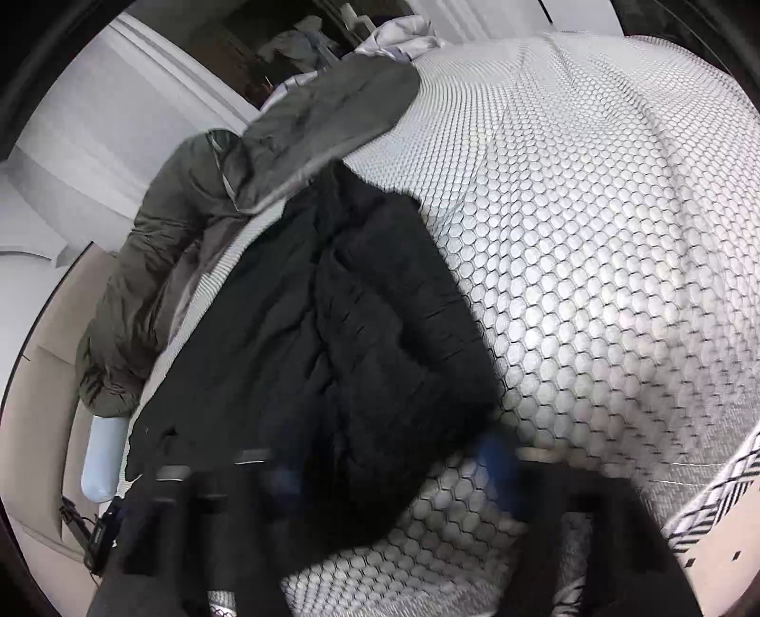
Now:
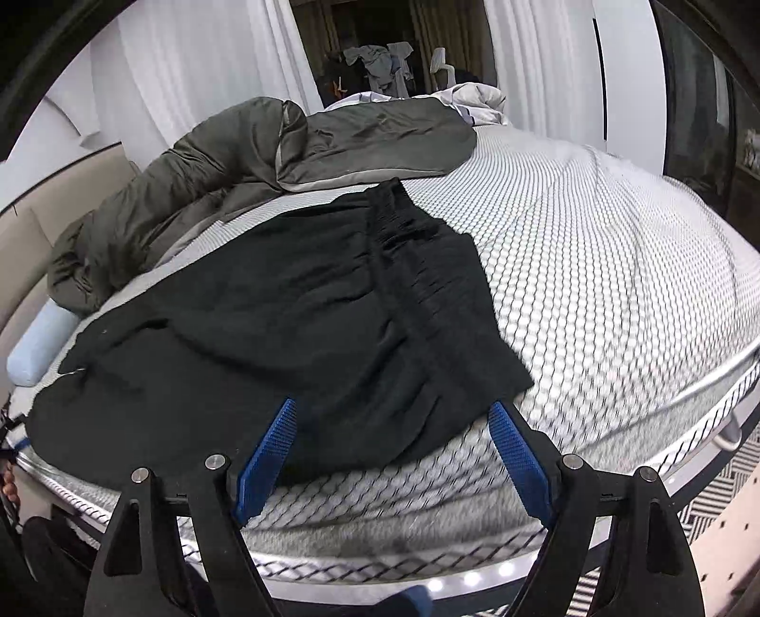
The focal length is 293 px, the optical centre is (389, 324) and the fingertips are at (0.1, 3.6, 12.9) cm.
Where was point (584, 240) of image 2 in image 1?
[583, 142]
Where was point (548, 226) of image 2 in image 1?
[529, 140]
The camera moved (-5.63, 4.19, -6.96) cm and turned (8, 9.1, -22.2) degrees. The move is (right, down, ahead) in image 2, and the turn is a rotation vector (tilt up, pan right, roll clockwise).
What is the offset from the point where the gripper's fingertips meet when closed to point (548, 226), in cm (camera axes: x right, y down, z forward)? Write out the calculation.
Match in image 1: (529, 140)
Lens distortion: too large to triangulate
Depth ≈ 27.3 cm
Right of the camera ≈ 17.4 cm
Down from the camera ≈ -10.8 cm
Offset = (right, down, depth) − fingertips = (17.4, -10.8, 27.3) − (0.1, 3.6, 12.9) = (17.3, -14.4, 14.4) cm
Would the fingertips close on that exact spot? no
